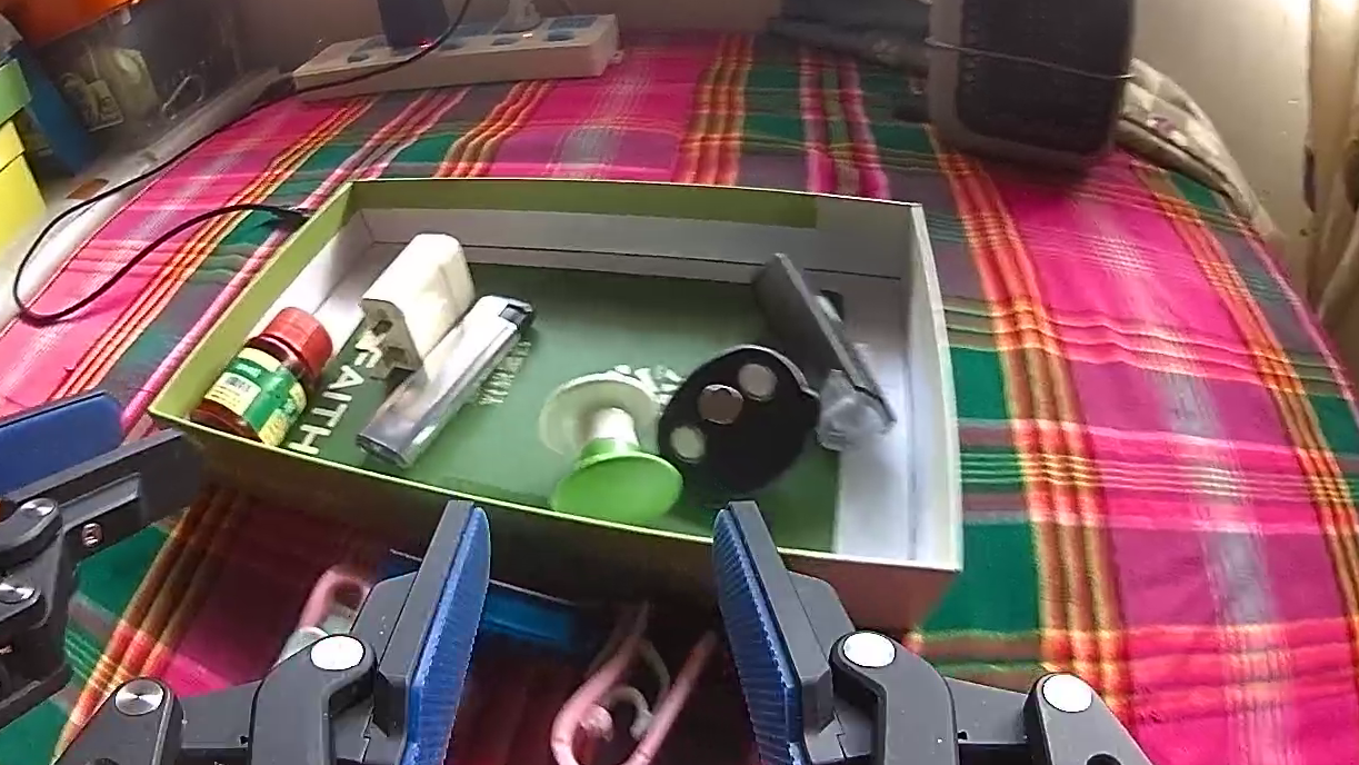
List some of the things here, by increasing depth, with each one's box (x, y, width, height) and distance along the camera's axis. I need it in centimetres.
1. green and white plunger: [539, 371, 143, 154]; 18.2 cm
2. black round disc: [657, 345, 162, 154]; 18.5 cm
3. small jar with red lid: [191, 308, 142, 139]; 20.6 cm
4. white plastic charger: [360, 234, 114, 136]; 23.3 cm
5. green cardboard box: [152, 179, 809, 450]; 26.4 cm
6. white power strip: [293, 14, 326, 85]; 43.0 cm

